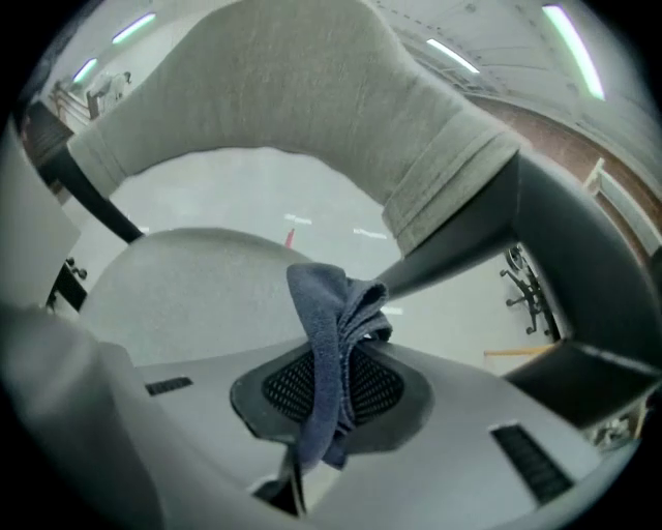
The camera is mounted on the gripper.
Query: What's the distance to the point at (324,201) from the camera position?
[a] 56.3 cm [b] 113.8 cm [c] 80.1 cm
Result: [b]
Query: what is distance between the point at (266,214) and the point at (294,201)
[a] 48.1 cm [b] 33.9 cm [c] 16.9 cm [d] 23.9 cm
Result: [d]
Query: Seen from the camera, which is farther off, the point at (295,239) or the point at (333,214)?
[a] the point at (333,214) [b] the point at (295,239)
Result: [a]
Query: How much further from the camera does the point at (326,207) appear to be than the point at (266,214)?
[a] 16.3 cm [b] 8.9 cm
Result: [a]
